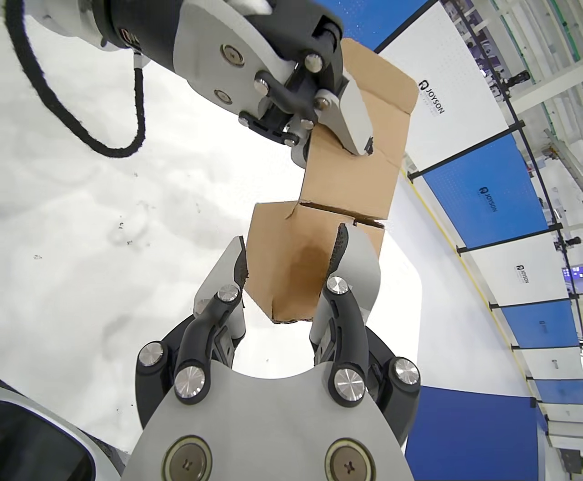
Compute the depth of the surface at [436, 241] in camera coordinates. 258 centimetres
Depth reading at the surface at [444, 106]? 204 centimetres
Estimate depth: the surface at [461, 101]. 194 centimetres
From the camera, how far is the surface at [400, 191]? 235 centimetres
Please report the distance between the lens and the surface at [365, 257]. 10 centimetres
